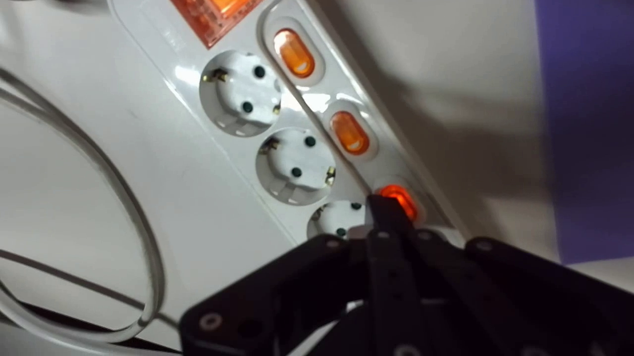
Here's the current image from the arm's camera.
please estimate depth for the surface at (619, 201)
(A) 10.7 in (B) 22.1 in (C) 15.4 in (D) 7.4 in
(D)
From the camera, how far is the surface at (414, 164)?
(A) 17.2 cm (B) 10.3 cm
(A)
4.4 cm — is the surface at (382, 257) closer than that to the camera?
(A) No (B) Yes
(A)
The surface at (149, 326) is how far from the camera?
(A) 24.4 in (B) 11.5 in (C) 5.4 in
(B)
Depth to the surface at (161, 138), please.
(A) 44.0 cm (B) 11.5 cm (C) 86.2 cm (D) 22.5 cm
(D)
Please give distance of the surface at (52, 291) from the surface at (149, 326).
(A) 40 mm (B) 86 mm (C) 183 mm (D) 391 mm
(B)
